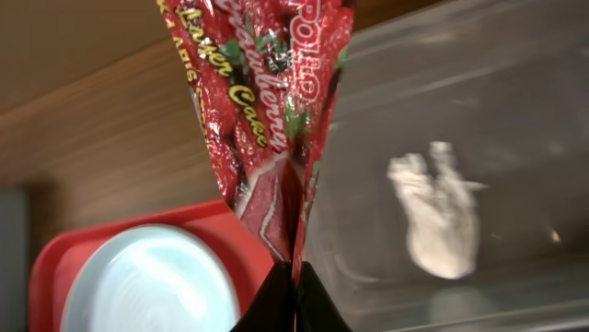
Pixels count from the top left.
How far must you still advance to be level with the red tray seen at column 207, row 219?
Approx. 17.9 cm.
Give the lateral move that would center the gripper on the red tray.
Left by 8.6 cm.
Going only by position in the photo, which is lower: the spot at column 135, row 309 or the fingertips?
The spot at column 135, row 309.
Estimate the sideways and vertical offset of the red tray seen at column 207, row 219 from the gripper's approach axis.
Left by 8.6 cm; down by 10.4 cm.
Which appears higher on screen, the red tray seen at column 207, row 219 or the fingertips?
The red tray seen at column 207, row 219.
